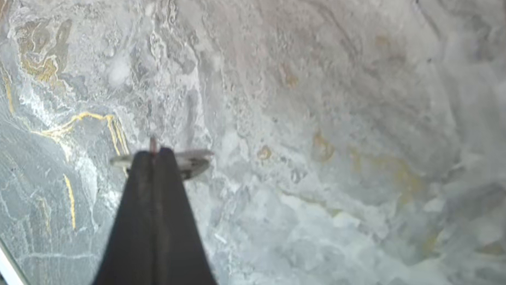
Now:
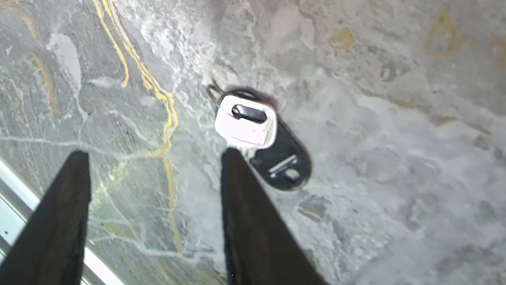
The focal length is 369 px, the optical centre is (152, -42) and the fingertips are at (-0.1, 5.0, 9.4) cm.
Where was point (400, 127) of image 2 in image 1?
[311, 220]
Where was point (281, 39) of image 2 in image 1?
[228, 154]
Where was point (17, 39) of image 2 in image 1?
[54, 163]
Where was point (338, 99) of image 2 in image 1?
[269, 199]
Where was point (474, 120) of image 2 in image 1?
[353, 210]
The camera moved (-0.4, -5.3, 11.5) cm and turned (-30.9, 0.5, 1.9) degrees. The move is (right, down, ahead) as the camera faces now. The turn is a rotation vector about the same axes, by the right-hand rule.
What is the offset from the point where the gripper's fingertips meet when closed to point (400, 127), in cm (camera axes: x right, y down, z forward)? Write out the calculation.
Match in image 1: (311, 220)
Lens distortion: small
Corrected for the turn = (311, 220) rotated by (30.9, -0.5, -1.9) degrees = (283, -18)
Shift in y = -18 − 127 = -145 px
Pixels from centre = -18 − (-42) = 24 px
Depth = (focal length × move down − pixels from centre × move ahead) / shift = (369 × (-5.3) − 24 × 11.5) / (-145) = (-1955.7 − 276) / (-145) = -2231.7 / (-145) = 15.4 cm
Right of the camera ≈ 10.4 cm
Down from the camera ≈ 6.6 cm
From the fingertips = (right, down, depth) − fingertips = (10.4, 6.6, 15.4) − (-0.1, 5.0, 9.4) = (10.5, 1.6, 6.0) cm
Between the fingers? no
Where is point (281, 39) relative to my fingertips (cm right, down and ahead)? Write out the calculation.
Match in image 1: (228, 154)
Lens distortion: small, but non-square pixels can throw off triangulation
Depth ≈ 15.0 cm
Right of the camera ≈ 5.2 cm
Down from the camera ≈ 3.1 cm
From the fingertips = (right, down, depth) − fingertips = (5.2, 3.1, 15.0) − (-0.1, 5.0, 9.4) = (5.3, -1.9, 5.6) cm
Between the fingers? no
